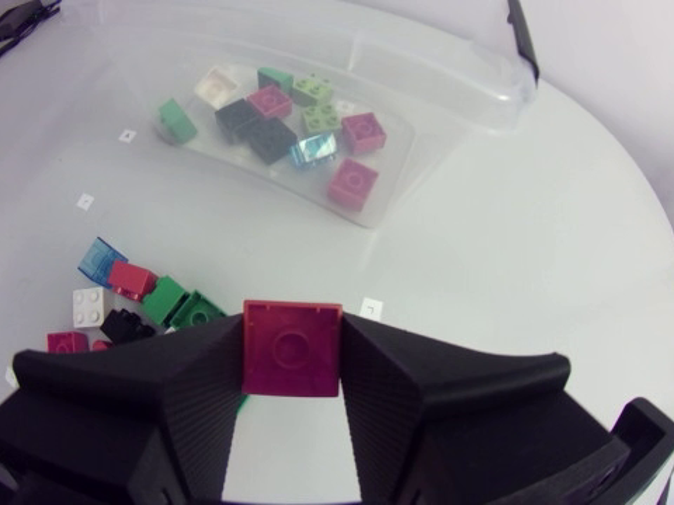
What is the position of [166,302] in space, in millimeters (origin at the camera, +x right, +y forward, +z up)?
(-113, 190, -35)

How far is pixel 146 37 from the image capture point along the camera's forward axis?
12.6 cm

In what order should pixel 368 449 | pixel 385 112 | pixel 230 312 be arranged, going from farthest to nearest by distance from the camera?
pixel 230 312, pixel 385 112, pixel 368 449

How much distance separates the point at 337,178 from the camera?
208 millimetres

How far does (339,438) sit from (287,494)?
0.197 feet

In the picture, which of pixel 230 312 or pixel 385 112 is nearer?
pixel 385 112

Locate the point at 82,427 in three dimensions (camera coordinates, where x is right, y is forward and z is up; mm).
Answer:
(-37, 31, -28)

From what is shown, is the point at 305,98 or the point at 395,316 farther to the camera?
the point at 395,316

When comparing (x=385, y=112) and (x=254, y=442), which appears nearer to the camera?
(x=385, y=112)

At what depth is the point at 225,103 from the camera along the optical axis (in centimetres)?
17.2

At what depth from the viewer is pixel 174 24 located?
10.1 cm

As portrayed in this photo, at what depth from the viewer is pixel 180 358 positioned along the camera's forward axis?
5.3 cm

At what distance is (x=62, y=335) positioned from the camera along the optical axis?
176 millimetres

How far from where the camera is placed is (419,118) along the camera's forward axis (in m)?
0.126

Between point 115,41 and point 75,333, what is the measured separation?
215mm

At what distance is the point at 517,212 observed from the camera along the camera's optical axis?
0.294m

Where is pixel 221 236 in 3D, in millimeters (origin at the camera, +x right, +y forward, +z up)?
(-93, 244, 13)

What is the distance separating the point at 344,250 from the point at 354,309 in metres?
0.048

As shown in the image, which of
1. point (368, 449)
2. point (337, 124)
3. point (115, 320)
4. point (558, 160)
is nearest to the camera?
point (368, 449)

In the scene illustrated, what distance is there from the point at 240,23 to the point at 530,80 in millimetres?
120

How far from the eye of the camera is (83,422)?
3.2 centimetres

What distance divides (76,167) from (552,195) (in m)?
0.536
